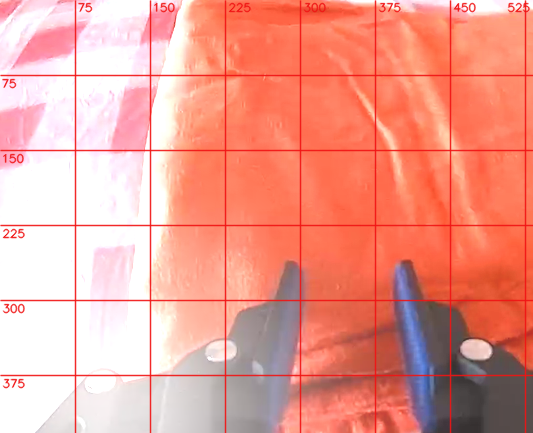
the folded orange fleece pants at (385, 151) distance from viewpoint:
6.5 in
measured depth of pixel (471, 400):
2.4 in
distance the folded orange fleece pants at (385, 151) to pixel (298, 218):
2.0 in
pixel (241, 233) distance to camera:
5.6 in
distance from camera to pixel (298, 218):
5.8 in
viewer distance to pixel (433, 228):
5.7 in
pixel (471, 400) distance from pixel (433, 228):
3.6 in
